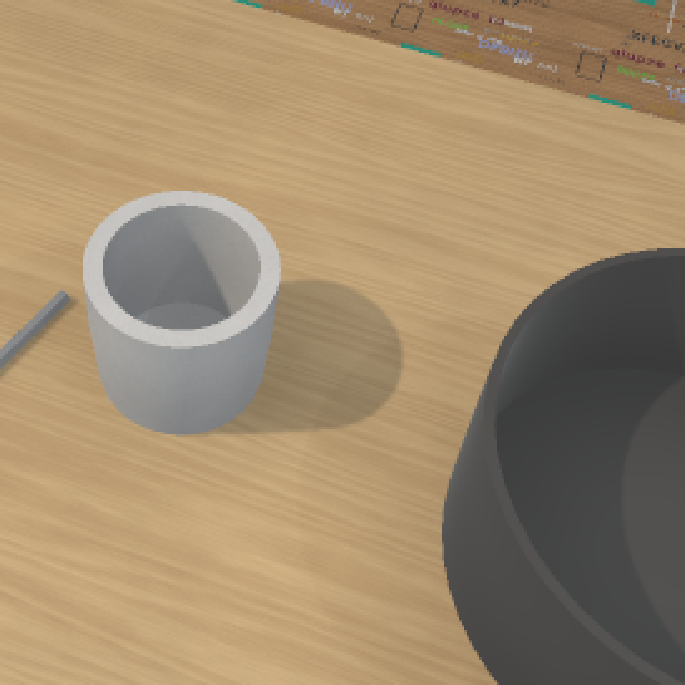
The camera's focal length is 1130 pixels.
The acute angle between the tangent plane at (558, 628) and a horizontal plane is 90 degrees.
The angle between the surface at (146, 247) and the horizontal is 89 degrees.
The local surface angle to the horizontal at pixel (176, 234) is 89 degrees.
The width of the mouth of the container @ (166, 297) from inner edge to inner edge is 4 cm.
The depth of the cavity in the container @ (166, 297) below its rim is 4 cm.
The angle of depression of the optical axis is 55 degrees.
